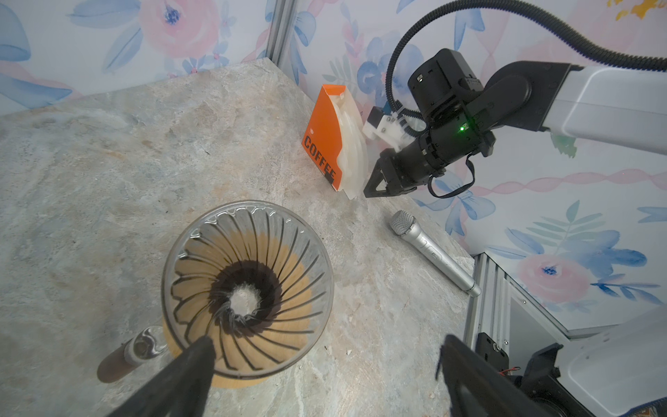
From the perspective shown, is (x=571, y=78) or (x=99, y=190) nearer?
(x=571, y=78)

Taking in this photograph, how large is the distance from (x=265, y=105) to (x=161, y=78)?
18.8cm

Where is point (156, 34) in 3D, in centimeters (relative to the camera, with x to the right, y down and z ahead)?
(-28.2, -27.4, 38.4)

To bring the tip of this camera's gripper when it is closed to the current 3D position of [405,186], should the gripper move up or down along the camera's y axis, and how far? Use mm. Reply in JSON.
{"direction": "up", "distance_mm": 89}

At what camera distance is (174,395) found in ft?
0.228

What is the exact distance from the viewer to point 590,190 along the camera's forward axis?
42.5 centimetres

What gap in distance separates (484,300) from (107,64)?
80.4cm

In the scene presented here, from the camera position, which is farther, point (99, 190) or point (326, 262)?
point (99, 190)

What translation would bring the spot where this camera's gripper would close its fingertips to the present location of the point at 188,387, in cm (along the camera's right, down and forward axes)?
(-4.5, 0.3, -1.8)

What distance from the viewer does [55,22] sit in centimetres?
28.9

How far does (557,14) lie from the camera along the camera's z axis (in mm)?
347

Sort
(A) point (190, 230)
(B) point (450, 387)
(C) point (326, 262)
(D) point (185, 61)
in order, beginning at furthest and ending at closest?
(D) point (185, 61) → (C) point (326, 262) → (A) point (190, 230) → (B) point (450, 387)

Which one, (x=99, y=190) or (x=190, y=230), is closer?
(x=190, y=230)

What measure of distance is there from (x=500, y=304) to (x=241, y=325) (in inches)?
23.01

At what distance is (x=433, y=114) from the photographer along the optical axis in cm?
32.4

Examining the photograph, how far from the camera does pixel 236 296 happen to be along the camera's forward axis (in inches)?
8.27

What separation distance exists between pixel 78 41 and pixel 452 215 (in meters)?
0.746

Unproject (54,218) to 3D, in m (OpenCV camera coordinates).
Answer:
(-0.311, 0.006, 0.265)

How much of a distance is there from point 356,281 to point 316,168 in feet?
0.740

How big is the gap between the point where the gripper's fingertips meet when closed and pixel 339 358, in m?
0.273

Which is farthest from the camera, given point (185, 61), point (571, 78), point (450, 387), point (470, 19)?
point (185, 61)

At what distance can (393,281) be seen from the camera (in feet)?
1.420

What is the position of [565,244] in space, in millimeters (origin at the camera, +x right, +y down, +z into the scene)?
(502, 61, 493)

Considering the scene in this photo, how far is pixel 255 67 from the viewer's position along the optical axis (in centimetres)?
55.0

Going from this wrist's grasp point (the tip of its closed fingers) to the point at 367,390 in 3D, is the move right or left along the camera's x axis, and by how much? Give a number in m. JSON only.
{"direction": "right", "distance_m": 0.056}

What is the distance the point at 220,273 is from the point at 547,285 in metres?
0.726

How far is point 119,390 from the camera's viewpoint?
0.226 m
